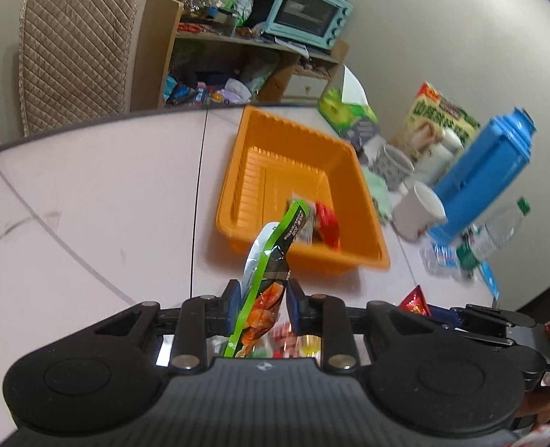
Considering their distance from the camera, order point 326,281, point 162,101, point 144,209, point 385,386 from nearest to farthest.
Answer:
point 385,386 → point 144,209 → point 326,281 → point 162,101

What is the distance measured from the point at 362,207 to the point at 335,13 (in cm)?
115.3

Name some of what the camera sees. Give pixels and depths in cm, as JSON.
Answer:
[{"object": "pale counter", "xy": [92, 194], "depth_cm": 28.4}, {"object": "ribbed basket", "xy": [300, 162], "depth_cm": 48.4}, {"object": "green-edged snack bag", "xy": [268, 277], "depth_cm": 14.8}, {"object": "blue jug", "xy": [486, 172], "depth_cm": 39.8}]

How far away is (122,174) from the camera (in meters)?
0.321

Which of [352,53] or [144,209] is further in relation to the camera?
[352,53]

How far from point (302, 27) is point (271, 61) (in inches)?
9.09

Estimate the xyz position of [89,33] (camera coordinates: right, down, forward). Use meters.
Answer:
(-0.610, -0.633, 0.551)

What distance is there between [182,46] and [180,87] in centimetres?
32.0

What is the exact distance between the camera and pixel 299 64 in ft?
3.619

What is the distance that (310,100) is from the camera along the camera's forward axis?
1.305 metres

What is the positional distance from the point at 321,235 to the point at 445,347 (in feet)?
1.028

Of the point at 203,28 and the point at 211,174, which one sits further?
the point at 203,28

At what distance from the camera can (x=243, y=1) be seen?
0.843m

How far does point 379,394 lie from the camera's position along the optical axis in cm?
4.7

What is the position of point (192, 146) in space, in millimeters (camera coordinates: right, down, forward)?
(-135, -126, 410)

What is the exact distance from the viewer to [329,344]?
0.070m

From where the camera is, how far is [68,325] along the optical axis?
0.617ft

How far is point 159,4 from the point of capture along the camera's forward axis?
0.648 metres
